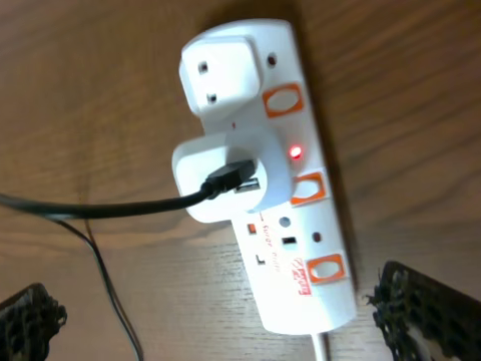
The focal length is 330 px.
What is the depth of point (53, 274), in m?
0.36
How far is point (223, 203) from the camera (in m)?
0.18
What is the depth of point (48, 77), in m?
0.28
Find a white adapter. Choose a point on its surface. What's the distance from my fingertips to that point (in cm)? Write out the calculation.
Where the fingertips would meet: pixel (201, 298), depth ≈ 9.5 cm
White adapter: pixel (239, 69), depth ≈ 18.2 cm
Forward = object depth - fingertip depth = 18.2 - 9.5 = 8.7 cm
Right of the fingertips ≈ 2.1 cm
Down from the fingertips ≈ -9.6 cm
Straight-line distance = √(forward² + right² + down²) = √(8.7² + 2.1² + (-9.6)²) = 13.1 cm
